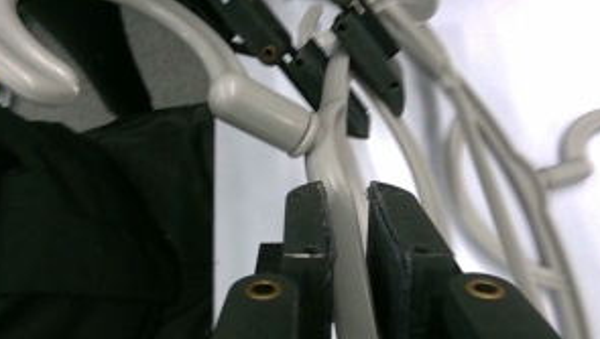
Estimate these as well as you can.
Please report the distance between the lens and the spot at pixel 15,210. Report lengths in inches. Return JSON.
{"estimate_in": 12.1}

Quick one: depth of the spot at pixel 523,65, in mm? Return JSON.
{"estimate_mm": 288}

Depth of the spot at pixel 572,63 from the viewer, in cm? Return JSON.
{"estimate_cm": 28.2}

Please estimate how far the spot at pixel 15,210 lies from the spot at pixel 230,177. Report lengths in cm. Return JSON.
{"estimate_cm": 15.5}

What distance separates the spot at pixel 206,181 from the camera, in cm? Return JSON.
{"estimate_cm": 41.4}

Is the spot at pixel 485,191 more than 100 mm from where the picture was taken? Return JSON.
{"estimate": true}

